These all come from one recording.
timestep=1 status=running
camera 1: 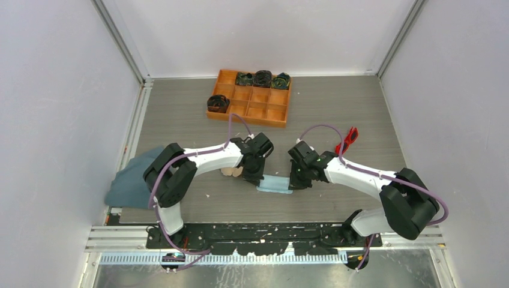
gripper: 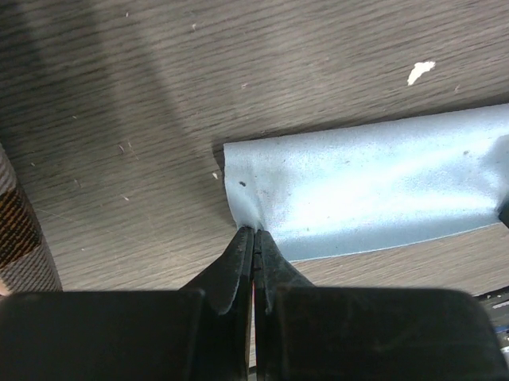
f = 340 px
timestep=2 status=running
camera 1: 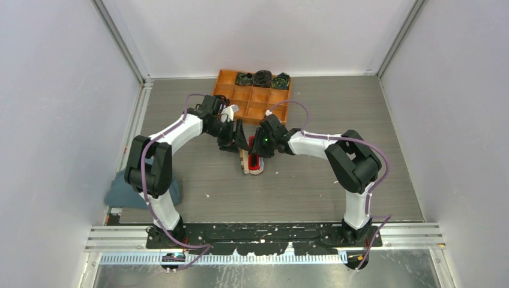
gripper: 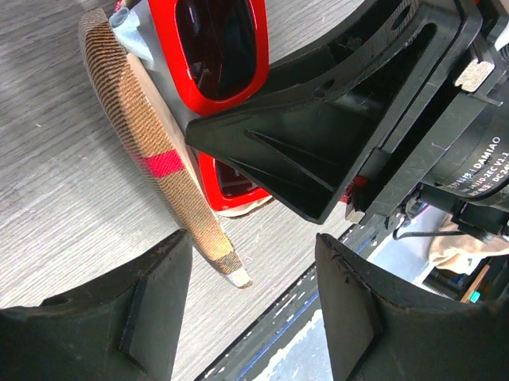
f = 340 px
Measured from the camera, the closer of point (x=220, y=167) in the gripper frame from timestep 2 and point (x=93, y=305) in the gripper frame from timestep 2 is point (x=93, y=305) in the gripper frame from timestep 2.
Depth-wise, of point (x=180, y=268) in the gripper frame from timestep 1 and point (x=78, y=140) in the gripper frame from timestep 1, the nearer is point (x=78, y=140) in the gripper frame from timestep 1.
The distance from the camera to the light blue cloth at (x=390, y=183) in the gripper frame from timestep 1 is 15 cm.
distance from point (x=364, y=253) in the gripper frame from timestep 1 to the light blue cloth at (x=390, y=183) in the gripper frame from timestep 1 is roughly 5 cm
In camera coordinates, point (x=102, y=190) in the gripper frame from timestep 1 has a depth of 13 cm.
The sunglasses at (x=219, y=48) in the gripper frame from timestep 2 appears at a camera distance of 16 cm.
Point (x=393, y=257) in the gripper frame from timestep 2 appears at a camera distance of 64 cm.
